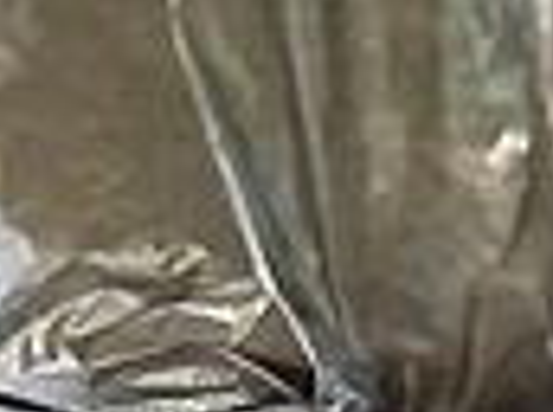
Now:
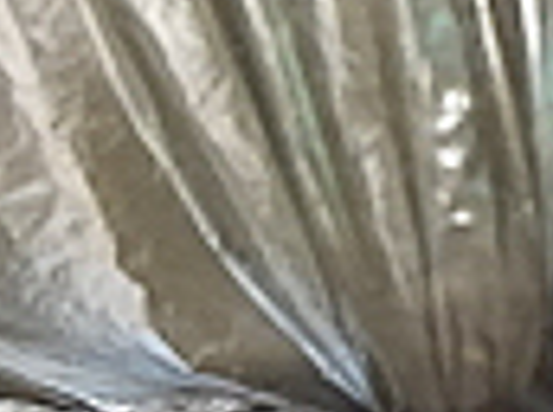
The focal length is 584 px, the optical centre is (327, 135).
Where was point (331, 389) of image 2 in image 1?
out of view
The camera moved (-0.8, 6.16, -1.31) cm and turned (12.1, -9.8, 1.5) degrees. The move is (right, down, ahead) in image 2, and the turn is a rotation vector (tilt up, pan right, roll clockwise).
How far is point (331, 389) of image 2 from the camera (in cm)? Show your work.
Same point in image 1: out of view, so can't triangulate
Depth by eye ≈ 13.2 cm
